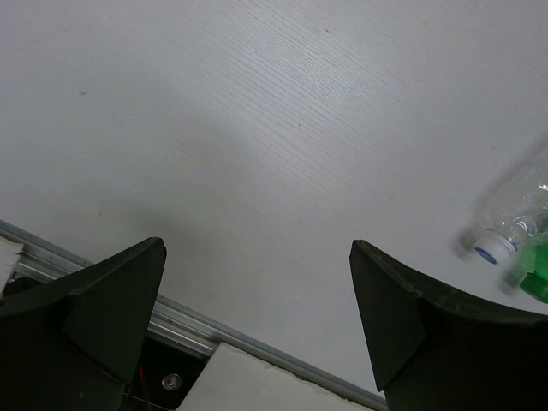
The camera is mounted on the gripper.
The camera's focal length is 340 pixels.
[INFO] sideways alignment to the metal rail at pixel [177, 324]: 0.086 m left.
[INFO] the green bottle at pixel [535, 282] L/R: Right.
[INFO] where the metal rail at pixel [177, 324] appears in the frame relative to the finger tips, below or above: Below.
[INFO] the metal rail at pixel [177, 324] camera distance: 0.341 m.
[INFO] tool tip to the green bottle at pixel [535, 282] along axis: 0.084 m.
